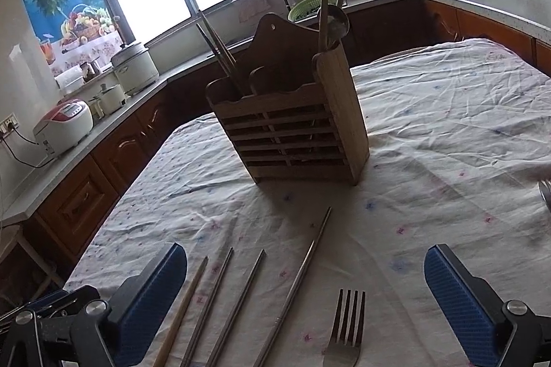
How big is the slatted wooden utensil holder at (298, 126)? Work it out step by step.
Actual span ~ 18.7 cm
Edges: (260, 21), (306, 179)
Apparent span = sqrt((306 - 260)**2 + (179 - 21)**2) = 165 px
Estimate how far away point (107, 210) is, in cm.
101.9
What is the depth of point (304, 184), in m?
0.336
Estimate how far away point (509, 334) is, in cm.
5.4
